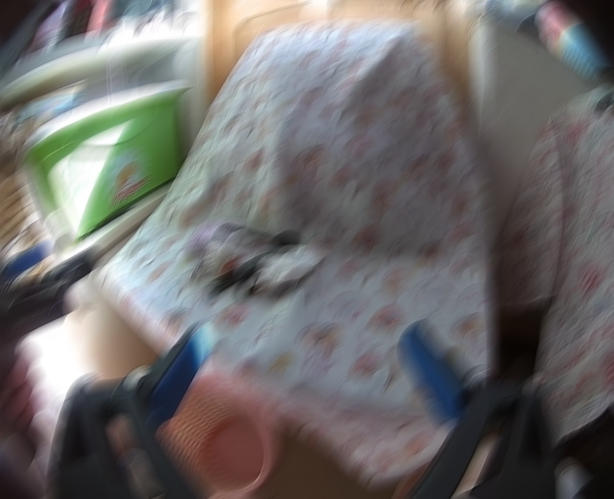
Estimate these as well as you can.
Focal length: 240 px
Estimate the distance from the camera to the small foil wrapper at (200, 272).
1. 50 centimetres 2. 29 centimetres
2

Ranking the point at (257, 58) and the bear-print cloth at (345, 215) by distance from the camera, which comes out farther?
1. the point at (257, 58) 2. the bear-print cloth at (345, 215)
1

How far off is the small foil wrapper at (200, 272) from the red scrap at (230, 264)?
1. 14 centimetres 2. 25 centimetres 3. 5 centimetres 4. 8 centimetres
3

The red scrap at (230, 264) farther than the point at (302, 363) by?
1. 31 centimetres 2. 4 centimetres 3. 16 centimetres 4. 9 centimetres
4

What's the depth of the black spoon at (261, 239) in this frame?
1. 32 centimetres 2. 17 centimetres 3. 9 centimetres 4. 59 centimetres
1

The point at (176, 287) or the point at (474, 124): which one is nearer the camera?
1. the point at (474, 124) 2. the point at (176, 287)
2

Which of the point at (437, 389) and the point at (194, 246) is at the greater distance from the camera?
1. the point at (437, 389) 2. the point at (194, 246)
2

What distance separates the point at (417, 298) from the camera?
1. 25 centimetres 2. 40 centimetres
1

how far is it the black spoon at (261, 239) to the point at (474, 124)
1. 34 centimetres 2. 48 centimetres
2

